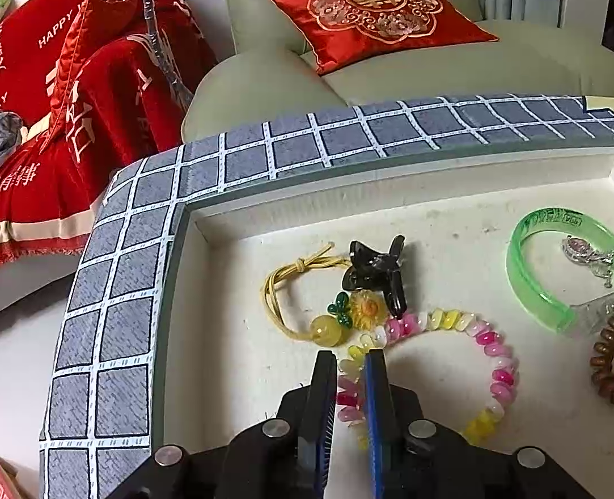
Q1. Which has the larger depth value, the spot at (x=108, y=91) or the small silver charm at (x=587, y=250)? Format: JSON
A1. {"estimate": "spot at (x=108, y=91)"}

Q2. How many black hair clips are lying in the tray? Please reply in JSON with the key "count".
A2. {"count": 1}

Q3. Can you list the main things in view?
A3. Gripper, tray, checked cloth, hair clip, yellow hair tie, beaded bracelet, green band, silver charm, brown coil, sofa, red cushion, red blanket

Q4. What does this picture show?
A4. A black two-jawed gripper reaches over a shallow white tray of hair ties, bracelets and other small accessories, with a green sofa and red fabrics behind it.

Q5. Could you check which is nearer to the camera, the spot at (x=278, y=190) or the spot at (x=242, y=13)? Format: JSON
A5. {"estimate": "spot at (x=278, y=190)"}

